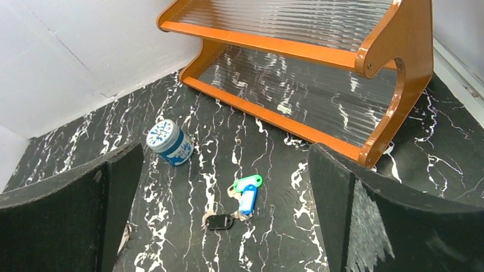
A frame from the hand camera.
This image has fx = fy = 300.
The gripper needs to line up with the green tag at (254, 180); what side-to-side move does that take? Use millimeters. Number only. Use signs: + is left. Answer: -33
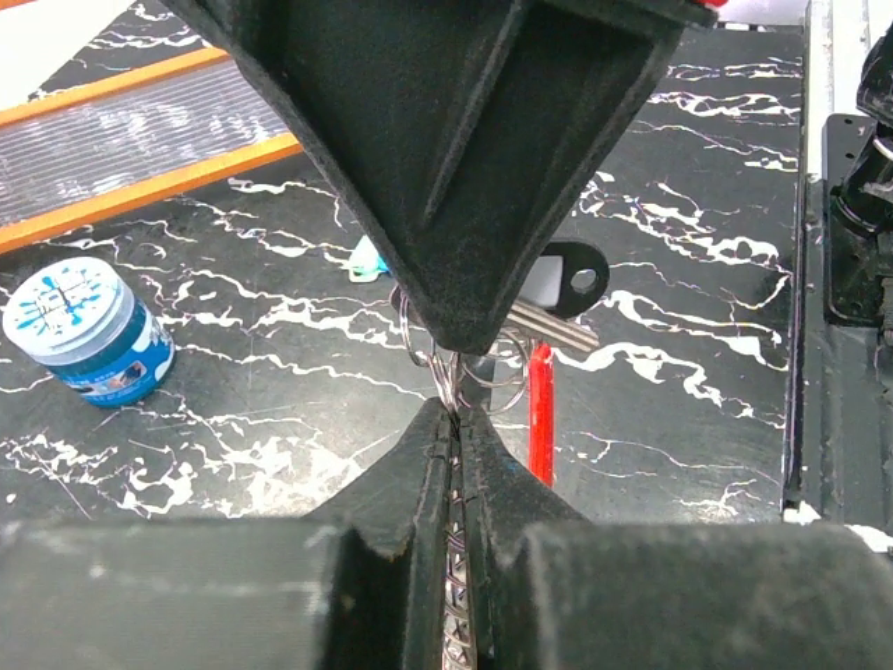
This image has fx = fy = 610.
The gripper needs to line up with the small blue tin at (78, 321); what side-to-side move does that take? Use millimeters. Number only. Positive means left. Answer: +207
